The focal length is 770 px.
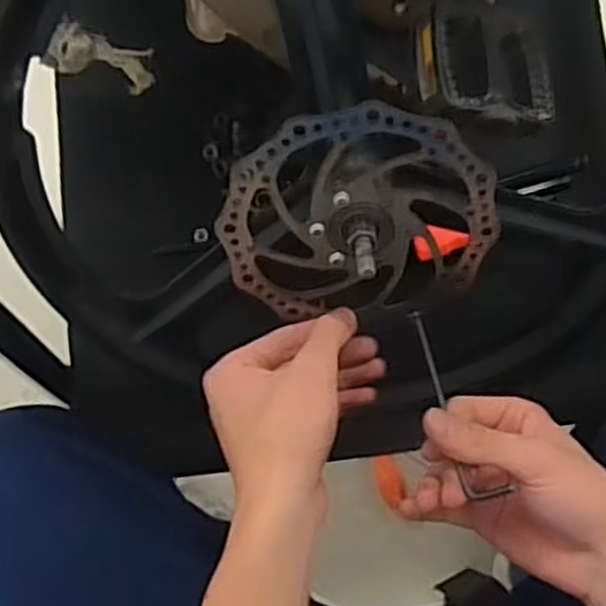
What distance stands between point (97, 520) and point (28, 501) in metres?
0.044

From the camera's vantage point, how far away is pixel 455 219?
42.3 cm

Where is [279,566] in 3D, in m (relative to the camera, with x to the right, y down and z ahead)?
(-0.009, 0.122, 0.375)

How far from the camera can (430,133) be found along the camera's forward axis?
38.3 cm

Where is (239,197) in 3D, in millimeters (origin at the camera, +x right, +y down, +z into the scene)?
(-32, -57, 410)

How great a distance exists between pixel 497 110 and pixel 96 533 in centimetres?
34.5

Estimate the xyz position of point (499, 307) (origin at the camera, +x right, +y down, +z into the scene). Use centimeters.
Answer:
(14.4, 0.2, 55.0)

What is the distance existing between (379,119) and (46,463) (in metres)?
0.312

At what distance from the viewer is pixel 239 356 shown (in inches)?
17.35

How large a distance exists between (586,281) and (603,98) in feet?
0.655

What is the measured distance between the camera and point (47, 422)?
0.549 metres

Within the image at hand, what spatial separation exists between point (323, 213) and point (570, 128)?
34.5 centimetres

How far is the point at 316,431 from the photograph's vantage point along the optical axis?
1.294ft

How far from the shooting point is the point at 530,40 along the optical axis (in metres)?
0.422

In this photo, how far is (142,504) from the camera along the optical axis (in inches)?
20.26

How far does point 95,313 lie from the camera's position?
52.7 centimetres

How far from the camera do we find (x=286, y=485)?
38.3cm
